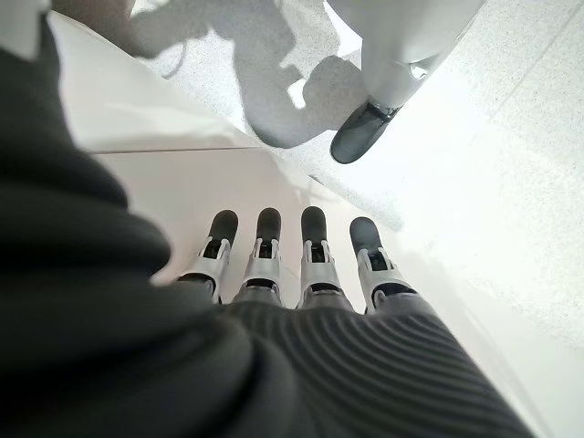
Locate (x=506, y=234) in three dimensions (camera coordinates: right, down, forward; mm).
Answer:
(468, 26, 533)

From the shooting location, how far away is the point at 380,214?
0.581 metres

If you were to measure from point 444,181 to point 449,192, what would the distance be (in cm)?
2.4

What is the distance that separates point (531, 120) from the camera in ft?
1.579

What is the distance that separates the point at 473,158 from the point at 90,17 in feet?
2.618

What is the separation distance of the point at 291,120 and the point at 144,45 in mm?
327

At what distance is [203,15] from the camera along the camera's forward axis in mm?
504

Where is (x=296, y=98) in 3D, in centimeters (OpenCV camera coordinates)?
(5.3, -24.1, 53.2)

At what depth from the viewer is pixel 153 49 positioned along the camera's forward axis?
539mm

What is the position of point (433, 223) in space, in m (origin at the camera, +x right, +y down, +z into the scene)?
(0.339, 0.004, 0.560)

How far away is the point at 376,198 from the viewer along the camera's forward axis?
1.887 ft

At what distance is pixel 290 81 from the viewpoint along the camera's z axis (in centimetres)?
52.2

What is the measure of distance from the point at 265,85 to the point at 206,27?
0.148m

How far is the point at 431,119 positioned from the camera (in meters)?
0.518

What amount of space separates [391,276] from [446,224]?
56.7 cm

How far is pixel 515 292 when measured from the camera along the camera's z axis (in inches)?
21.81

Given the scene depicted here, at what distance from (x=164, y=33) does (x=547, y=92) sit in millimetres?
707

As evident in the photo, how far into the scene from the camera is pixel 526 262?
536 millimetres
